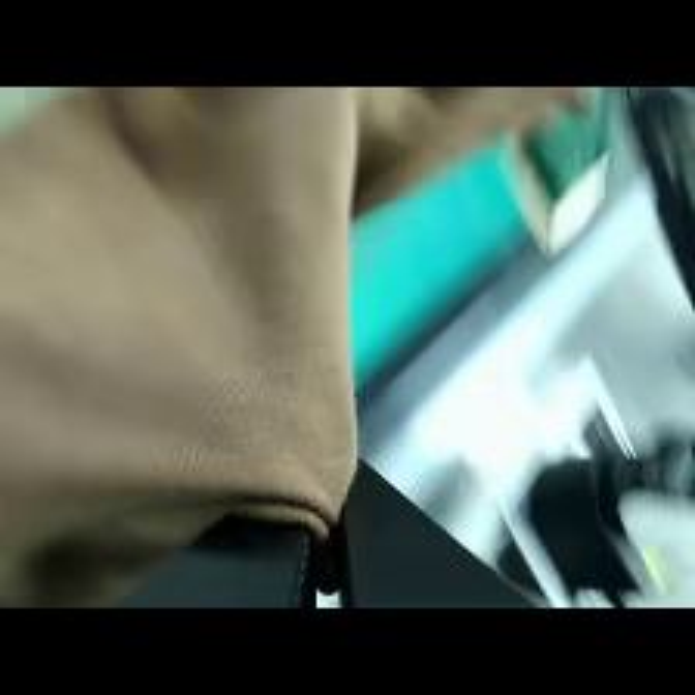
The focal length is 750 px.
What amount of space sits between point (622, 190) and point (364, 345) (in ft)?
1.775

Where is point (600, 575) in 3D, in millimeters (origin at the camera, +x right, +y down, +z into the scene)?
(248, 195, 669)

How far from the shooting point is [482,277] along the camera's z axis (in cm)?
78.9

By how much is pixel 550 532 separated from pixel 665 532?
3.85 inches

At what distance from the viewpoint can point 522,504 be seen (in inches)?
27.00

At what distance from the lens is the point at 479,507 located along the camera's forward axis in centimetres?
66.5

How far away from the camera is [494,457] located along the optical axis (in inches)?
27.90

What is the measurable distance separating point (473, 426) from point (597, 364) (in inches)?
9.89

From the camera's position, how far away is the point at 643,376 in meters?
0.940

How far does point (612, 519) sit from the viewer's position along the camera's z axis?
2.129 feet

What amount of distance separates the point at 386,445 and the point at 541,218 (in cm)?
39.5

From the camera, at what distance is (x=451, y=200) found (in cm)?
77.4

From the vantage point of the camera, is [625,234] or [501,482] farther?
[625,234]

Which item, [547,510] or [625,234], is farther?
[625,234]

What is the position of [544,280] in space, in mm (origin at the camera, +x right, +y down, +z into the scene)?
(248, -88, 838)

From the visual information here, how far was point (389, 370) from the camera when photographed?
673 mm

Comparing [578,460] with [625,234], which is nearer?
[578,460]

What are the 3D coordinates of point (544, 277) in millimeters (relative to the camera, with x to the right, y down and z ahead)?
(249, -92, 841)

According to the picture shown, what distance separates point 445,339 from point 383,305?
0.083 meters

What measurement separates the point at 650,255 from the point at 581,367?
0.930 ft

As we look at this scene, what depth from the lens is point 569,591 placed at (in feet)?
2.282
